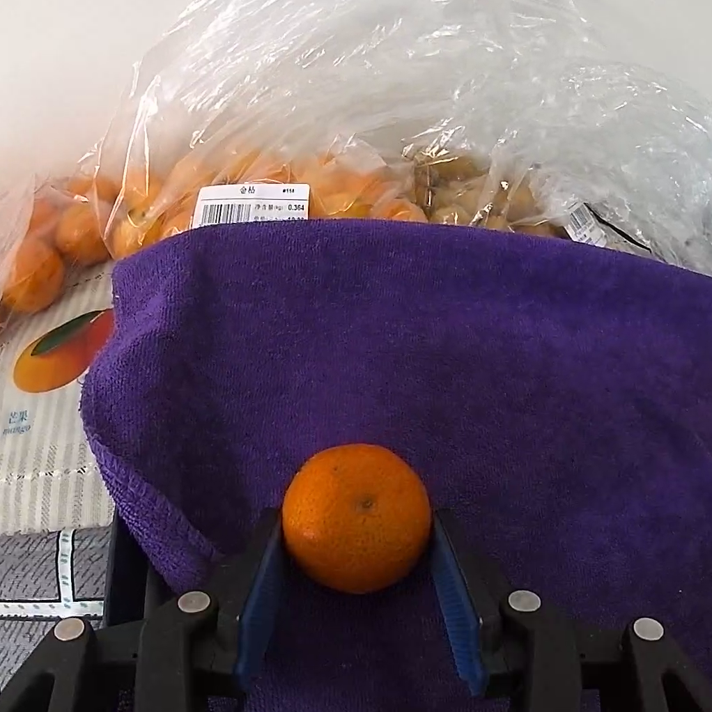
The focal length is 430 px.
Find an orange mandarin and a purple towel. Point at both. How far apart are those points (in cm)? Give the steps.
Orange mandarin: at (357, 518), depth ≈ 10.1 cm
Purple towel: at (435, 346), depth ≈ 17.1 cm
Gap in the image plane ≈ 6.1 cm
Depth gap = 17.1 - 10.1 = 7.0 cm
Total distance = sqrt(gap in the image plane^2 + depth gap^2) = sqrt(6.1^2 + 7.0^2) = 9.3 cm
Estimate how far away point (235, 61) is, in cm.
16.0
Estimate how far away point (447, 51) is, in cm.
17.6
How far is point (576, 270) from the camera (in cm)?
17.4
